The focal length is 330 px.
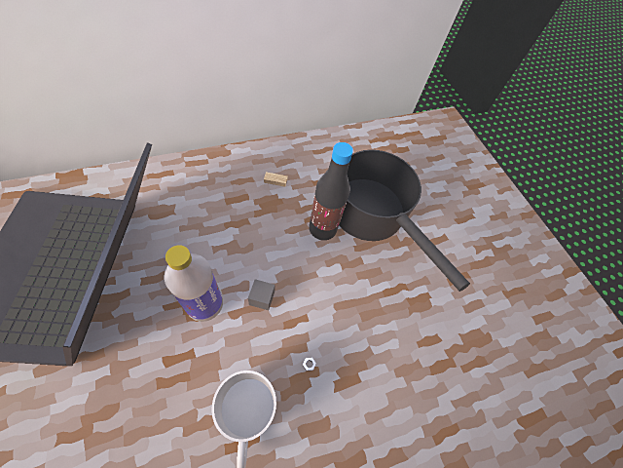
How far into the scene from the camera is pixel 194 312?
52.8 centimetres

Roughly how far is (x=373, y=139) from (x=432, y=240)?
0.306 meters

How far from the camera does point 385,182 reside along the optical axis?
2.487 ft

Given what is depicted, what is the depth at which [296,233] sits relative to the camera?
0.683m

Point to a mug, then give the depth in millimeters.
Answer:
(243, 409), 512 millimeters

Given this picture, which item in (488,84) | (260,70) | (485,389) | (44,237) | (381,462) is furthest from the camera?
(488,84)

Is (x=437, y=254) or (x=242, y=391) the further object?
(x=437, y=254)

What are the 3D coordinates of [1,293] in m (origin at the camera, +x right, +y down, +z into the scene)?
(-0.520, 0.100, 0.553)

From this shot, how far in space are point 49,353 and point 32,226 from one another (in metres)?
0.252

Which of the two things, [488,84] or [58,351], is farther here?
[488,84]

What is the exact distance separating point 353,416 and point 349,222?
1.123 ft

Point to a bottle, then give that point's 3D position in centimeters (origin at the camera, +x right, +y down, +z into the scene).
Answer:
(331, 194), at (3.4, -6.6, 55.4)

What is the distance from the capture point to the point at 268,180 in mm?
731

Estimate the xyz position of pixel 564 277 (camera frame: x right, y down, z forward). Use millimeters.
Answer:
(534, 92, 697)

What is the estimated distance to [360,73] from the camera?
936mm

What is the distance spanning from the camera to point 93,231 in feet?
2.050

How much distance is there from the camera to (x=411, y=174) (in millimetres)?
684

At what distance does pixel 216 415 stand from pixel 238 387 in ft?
0.243

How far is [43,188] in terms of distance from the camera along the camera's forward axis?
675 mm

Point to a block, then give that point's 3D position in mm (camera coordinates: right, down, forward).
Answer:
[261,294], at (-87, 106, 572)
